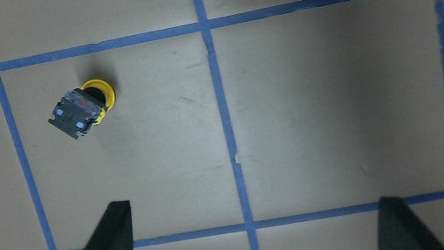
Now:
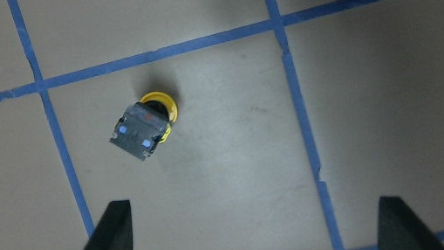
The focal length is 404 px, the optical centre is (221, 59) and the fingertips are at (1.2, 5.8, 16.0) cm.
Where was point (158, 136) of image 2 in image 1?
[91, 119]
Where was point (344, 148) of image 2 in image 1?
[257, 135]
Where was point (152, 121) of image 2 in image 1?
[86, 106]
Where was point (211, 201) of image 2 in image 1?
[142, 176]
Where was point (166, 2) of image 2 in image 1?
[107, 1]
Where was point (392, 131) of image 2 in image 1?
[298, 123]
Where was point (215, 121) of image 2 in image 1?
[148, 108]
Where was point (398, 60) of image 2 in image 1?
[304, 64]
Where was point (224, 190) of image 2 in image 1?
[154, 167]
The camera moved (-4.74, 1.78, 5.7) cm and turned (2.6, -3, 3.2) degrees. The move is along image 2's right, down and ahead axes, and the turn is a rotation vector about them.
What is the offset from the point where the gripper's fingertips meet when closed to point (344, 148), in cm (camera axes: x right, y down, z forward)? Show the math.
Same point in image 1: (257, 135)
Lens distortion: small
Without the rotation = (257, 135) rotated by (-2.6, 3, -3.2) degrees = (284, 152)
Parallax in x = 284 - 344 = -60 px
Pixels from centre = 284 - 221 = 63 px
Depth = (focal length · move right - pixels from centre · move ahead) / parallax = (404 · (-4.74) - 63 · 5.7) / (-60) = (-1914.96 - 359.1) / (-60) = -2274.06 / (-60) = 37.9 cm
Right of the camera = (x - centre x) · depth / focal length = (344 - 221) · 37.9 / 404 = 11.5 cm
Down from the camera = (y - centre y) · depth / focal length = (148 - 59) · 37.9 / 404 = 8.3 cm
From the fingertips = (right, down, depth) - fingertips = (11.5, 8.3, 37.9) - (1.2, 5.8, 16.0) = (10.3, 2.5, 21.9) cm
Between the fingers? no
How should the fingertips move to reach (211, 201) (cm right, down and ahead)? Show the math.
Same point in image 1: (142, 176)
Lens distortion: small
Without the rotation = (142, 176) rotated by (-2.6, 3, -3.2) degrees = (170, 199)
Parallax in x = 170 - 211 = -41 px
Pixels from centre = 170 - 221 = -51 px
Depth = (focal length · move right - pixels from centre · move ahead) / parallax = (404 · (-4.74) - (-51) · 5.7) / (-41) = (-1914.96 - (-290.7)) / (-41) = -1624.26 / (-41) = 39.6 cm
Right of the camera = (x - centre x) · depth / focal length = (211 - 221) · 39.6 / 404 = -1.0 cm
Down from the camera = (y - centre y) · depth / focal length = (201 - 59) · 39.6 / 404 = 13.9 cm
From the fingertips = (right, down, depth) - fingertips = (-1.0, 13.9, 39.6) - (1.2, 5.8, 16.0) = (-2.2, 8.1, 23.6) cm
Between the fingers? no
